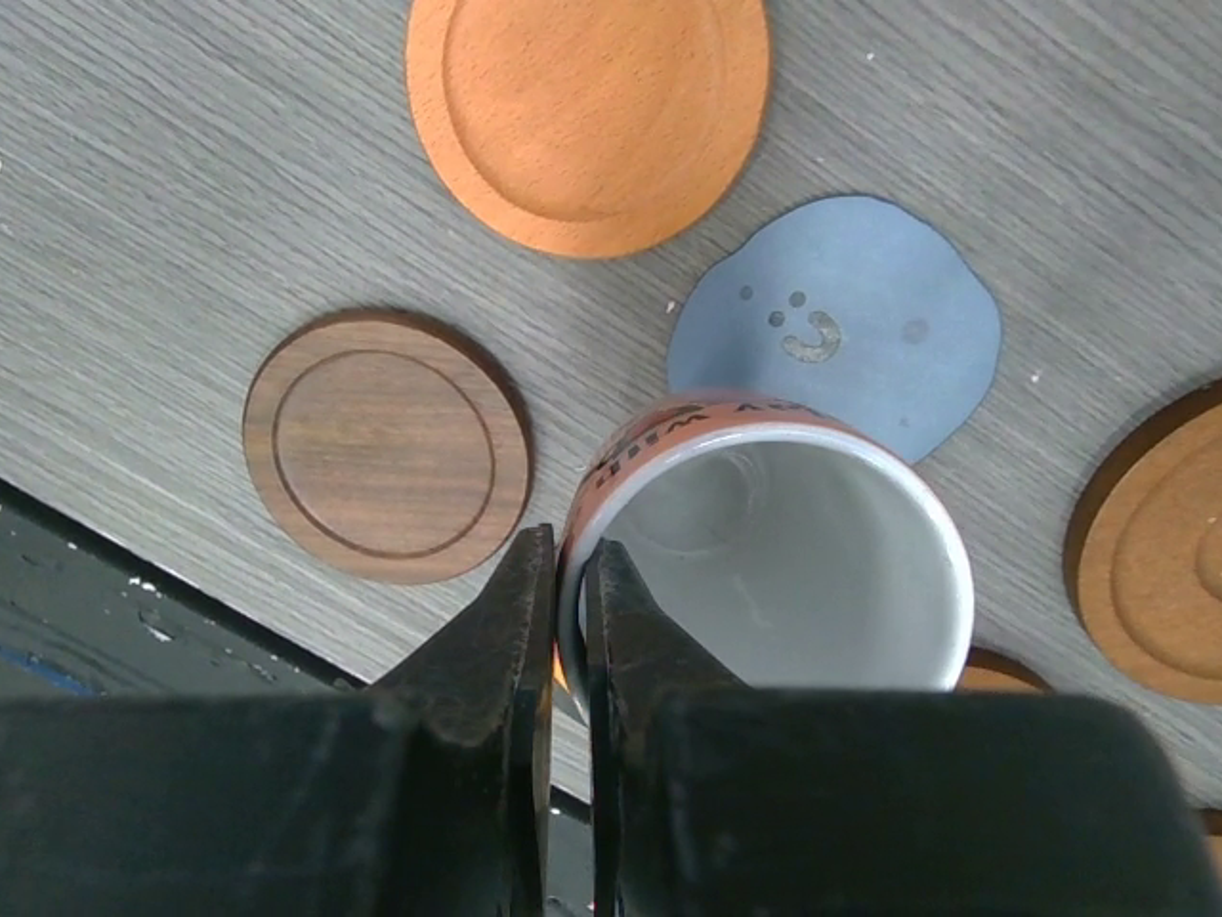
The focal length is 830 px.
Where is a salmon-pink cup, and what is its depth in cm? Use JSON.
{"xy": [787, 533], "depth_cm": 18.4}
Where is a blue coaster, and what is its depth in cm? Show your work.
Pixel: (837, 319)
Opposite edges: (706, 275), (996, 360)
Size in the image = √((996 − 706)² + (360 − 275)²) = 302 px
Real size ≈ 8.4 cm
Depth = focal length × real size / size in the image = 830 × 8.4 / 302 = 23.1 cm
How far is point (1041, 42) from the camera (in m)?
0.196
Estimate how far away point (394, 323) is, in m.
0.232
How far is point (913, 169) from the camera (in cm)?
21.1
